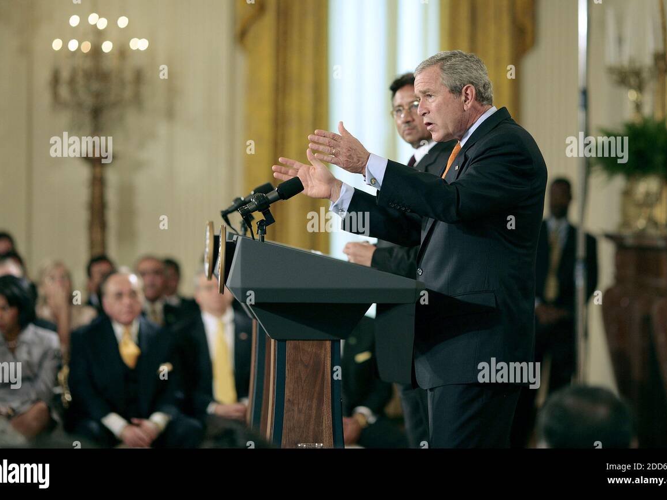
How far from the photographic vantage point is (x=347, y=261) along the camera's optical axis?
3.77 metres

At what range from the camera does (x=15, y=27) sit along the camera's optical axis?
1376 cm

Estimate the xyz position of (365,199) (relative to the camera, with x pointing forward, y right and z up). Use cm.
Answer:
(447, 9, 15)

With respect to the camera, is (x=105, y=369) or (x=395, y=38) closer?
(x=105, y=369)

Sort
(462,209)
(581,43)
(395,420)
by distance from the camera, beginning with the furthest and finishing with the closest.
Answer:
(395,420)
(581,43)
(462,209)

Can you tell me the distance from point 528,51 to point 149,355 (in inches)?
280

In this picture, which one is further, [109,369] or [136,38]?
[136,38]

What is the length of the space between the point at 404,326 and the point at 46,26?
34.2 feet

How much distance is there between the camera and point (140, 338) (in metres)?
7.82

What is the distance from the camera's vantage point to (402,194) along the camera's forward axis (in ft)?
12.6

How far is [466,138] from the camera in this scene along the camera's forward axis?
4.23 metres

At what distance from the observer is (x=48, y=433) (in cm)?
743

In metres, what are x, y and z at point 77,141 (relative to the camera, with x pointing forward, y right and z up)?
(13.72, -2.29, 0.97)

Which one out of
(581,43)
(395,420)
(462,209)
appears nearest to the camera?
(462,209)

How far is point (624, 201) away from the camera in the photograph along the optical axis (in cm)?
1244

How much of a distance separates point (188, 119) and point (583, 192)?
7.08m

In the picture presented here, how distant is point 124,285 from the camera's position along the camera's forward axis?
7.95m

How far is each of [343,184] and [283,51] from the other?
9.39 meters

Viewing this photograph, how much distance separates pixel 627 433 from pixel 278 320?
35.8 inches

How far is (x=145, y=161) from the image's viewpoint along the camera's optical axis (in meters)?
13.8

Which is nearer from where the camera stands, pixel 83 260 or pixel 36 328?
pixel 36 328

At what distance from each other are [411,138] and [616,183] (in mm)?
7875

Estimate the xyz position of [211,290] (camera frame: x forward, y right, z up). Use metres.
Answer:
(8.49, -0.68, -0.23)
